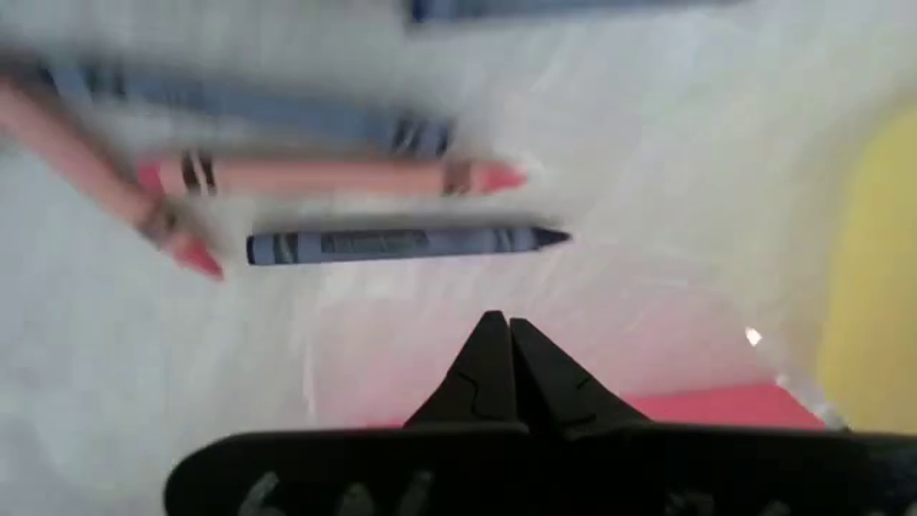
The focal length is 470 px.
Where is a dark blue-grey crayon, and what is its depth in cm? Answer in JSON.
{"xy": [403, 244], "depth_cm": 11.5}
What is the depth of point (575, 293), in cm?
14.3
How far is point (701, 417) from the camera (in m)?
0.194
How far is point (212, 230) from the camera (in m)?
0.102
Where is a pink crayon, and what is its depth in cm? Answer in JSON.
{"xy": [328, 177], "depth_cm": 10.0}
